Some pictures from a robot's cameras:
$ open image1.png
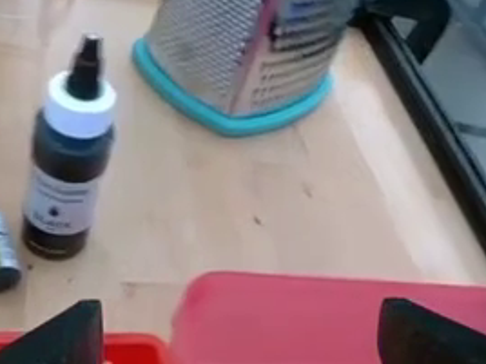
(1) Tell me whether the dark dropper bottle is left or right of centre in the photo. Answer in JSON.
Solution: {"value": "left"}
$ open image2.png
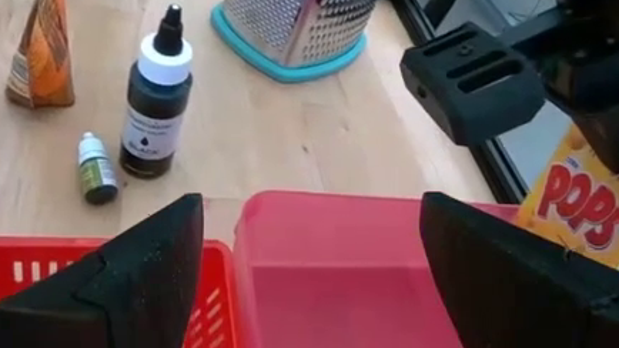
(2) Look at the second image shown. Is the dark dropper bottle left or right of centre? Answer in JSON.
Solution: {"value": "left"}
